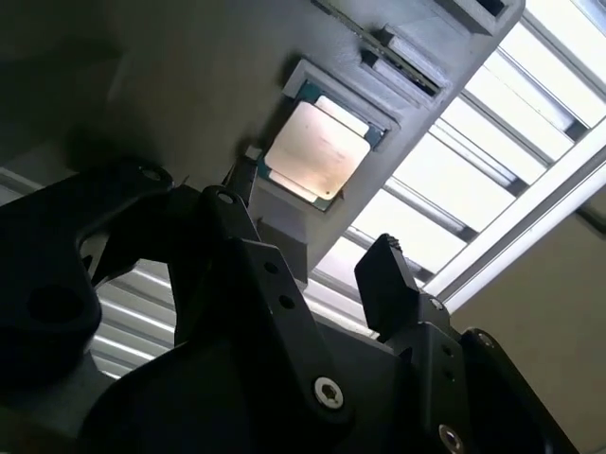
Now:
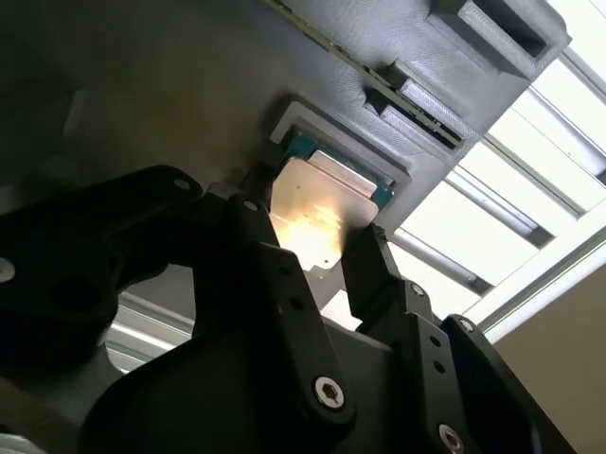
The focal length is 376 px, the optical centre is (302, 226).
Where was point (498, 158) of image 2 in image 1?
[476, 113]
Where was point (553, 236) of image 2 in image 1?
[528, 185]
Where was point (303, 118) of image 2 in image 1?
[310, 73]
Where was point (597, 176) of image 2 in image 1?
[564, 131]
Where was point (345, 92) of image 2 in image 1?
[344, 53]
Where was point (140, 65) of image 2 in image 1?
[175, 31]
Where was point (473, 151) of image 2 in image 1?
[454, 105]
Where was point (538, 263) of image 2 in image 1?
[516, 210]
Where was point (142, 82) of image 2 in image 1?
[176, 46]
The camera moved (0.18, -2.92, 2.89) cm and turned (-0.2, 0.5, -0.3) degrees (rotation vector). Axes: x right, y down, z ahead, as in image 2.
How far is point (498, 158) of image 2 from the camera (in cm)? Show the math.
Match in image 1: (476, 113)
Lens distortion: small
Corrected for the turn = (476, 113) rotated by (0.2, -0.5, 0.3) degrees = (473, 113)
Disparity in y = 113 - 158 = -45 px
Pixels from centre = 113 - 226 = -113 px
Depth = (focal length * move down - pixels from centre * move ahead) / disparity = (376 * (-2.92) - (-113) * 2.89) / (-45) = (-1097.92 - (-326.57)) / (-45) = -771.35 / (-45) = 17.1 cm
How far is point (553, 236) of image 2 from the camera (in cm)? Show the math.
Match in image 1: (528, 185)
Lens distortion: small
Corrected for the turn = (528, 185) rotated by (0.2, -0.5, 0.3) degrees = (524, 185)
Disparity in y = 185 - 236 = -51 px
Pixels from centre = 185 - 226 = -41 px
Depth = (focal length * move down - pixels from centre * move ahead) / disparity = (376 * (-2.92) - (-41) * 2.89) / (-51) = (-1097.92 - (-118.49)) / (-51) = -979.43 / (-51) = 19.2 cm
